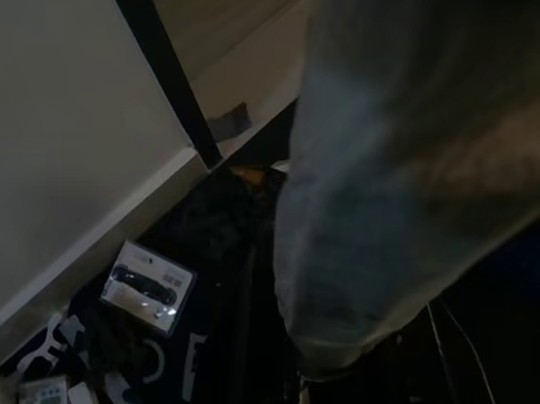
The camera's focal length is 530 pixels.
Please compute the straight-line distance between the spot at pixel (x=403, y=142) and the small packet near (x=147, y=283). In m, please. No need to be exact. 0.74 metres
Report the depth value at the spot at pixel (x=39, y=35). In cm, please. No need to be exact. 49 centimetres
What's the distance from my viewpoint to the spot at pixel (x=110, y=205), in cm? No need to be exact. 75 centimetres
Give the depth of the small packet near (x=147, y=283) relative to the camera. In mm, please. 757 millimetres
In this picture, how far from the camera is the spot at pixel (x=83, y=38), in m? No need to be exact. 0.53 metres
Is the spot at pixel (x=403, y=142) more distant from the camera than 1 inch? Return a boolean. true
